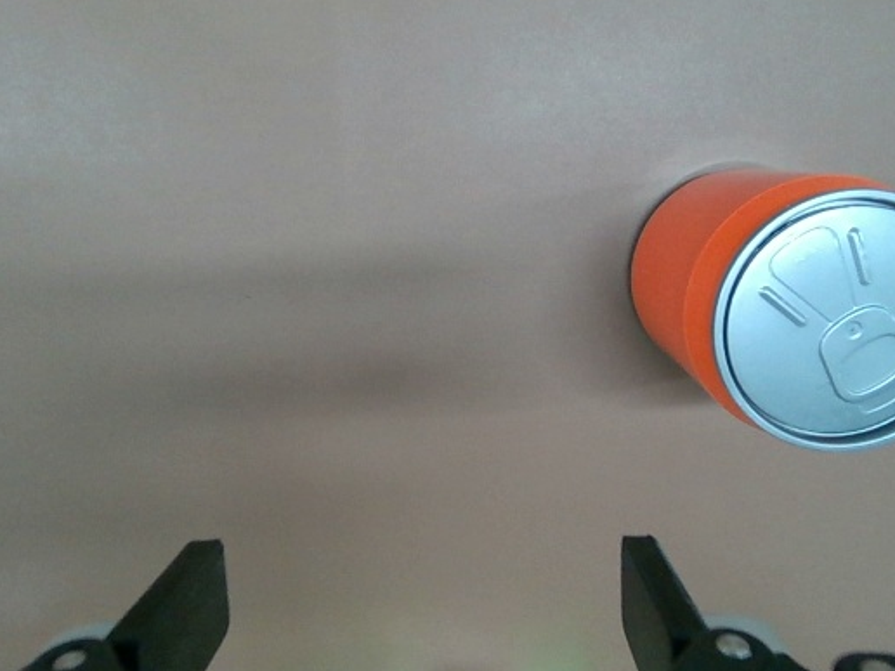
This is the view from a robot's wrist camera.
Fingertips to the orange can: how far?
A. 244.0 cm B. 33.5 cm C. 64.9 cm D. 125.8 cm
B
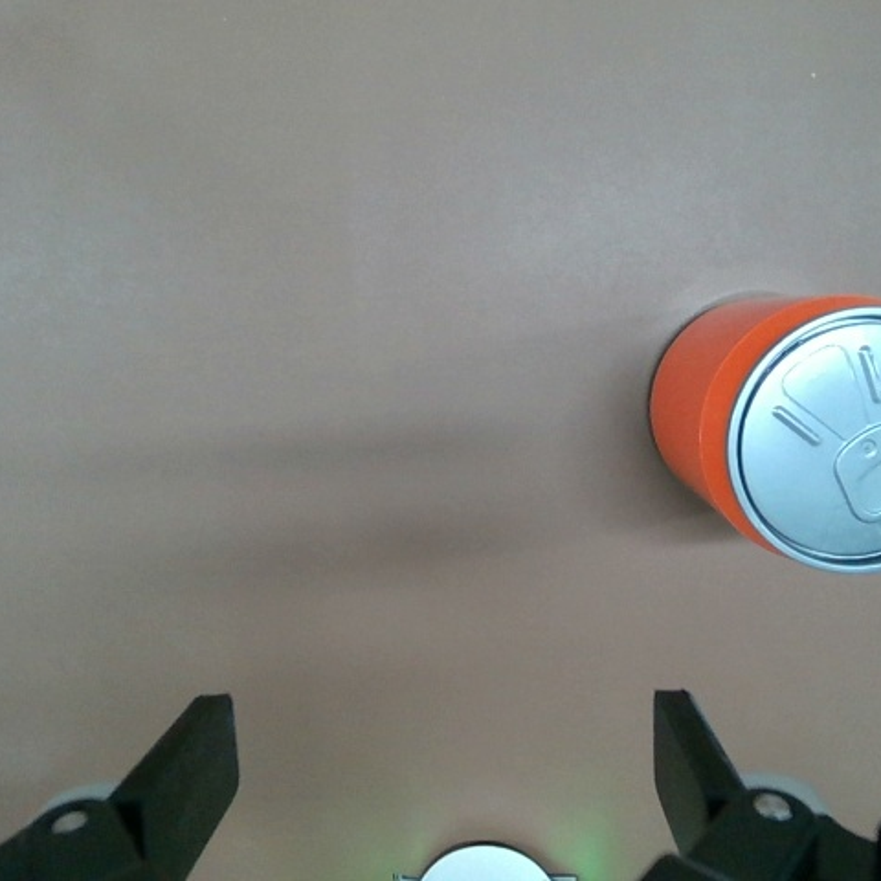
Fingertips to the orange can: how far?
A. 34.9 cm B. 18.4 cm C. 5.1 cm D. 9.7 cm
A
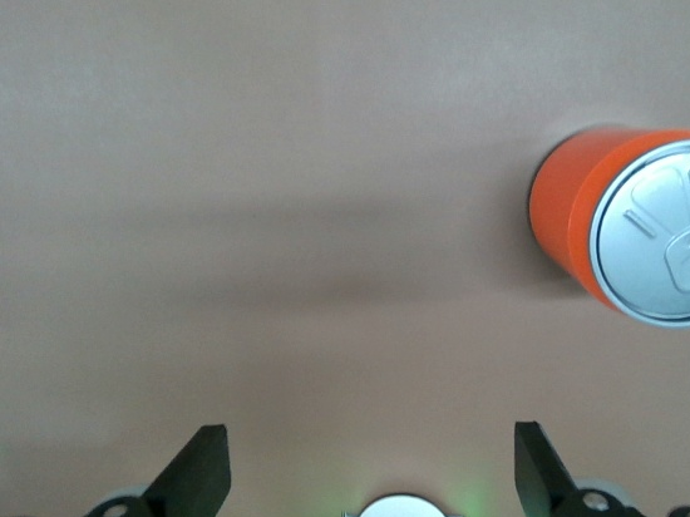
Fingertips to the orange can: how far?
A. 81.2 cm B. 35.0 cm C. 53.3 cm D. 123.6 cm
B
